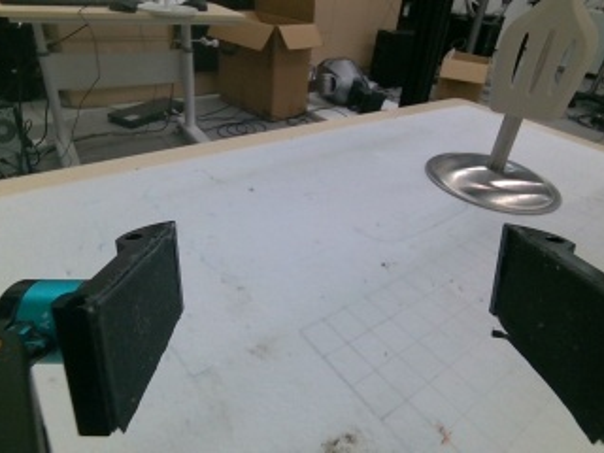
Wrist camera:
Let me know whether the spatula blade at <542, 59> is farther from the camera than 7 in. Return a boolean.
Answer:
True
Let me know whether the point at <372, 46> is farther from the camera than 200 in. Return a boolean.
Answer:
False
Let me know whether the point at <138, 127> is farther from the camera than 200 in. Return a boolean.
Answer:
False
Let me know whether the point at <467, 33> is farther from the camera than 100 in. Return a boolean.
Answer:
True
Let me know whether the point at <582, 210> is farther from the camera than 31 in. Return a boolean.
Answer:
False
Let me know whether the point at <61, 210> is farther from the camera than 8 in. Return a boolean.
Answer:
True
